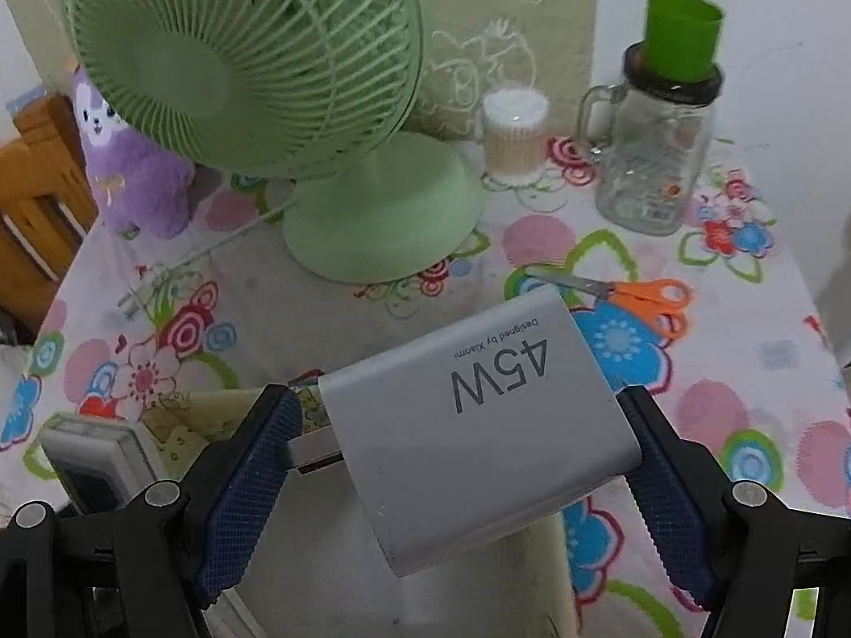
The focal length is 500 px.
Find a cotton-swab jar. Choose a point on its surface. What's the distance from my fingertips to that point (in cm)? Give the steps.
Where the fingertips would meet: pixel (460, 399), depth ≈ 12.9 cm
Cotton-swab jar: pixel (516, 113), depth ≈ 38.4 cm
Forward = object depth - fingertip depth = 38.4 - 12.9 = 25.5 cm
Right of the fingertips ≈ 4.7 cm
Down from the fingertips ≈ -15.7 cm
Distance = √(forward² + right² + down²) = √(25.5² + 4.7² + (-15.7)²) = 30.3 cm
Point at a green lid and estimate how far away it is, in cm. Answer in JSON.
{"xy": [682, 29], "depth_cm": 25.9}
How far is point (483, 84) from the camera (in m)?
0.44
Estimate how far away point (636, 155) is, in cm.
32.9
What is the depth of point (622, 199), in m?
0.36
